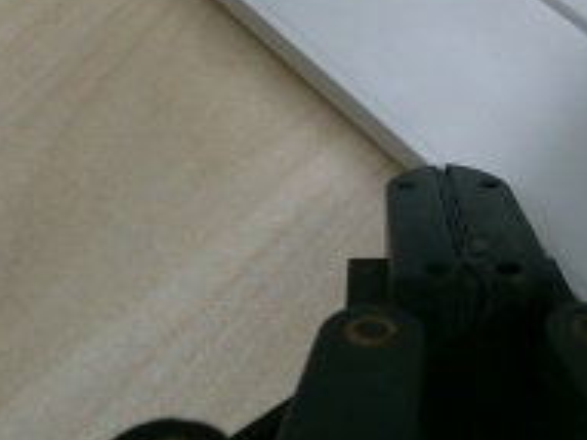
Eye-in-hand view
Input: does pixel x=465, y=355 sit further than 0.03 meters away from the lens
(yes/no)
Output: Yes
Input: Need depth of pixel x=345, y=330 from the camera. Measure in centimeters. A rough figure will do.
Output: Approximately 7 centimeters.
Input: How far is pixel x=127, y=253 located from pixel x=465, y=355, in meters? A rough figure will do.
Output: About 0.06 meters apart.
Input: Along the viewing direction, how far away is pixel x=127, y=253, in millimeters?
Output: Around 114 millimeters.
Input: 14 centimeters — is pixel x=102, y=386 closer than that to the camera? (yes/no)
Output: Yes
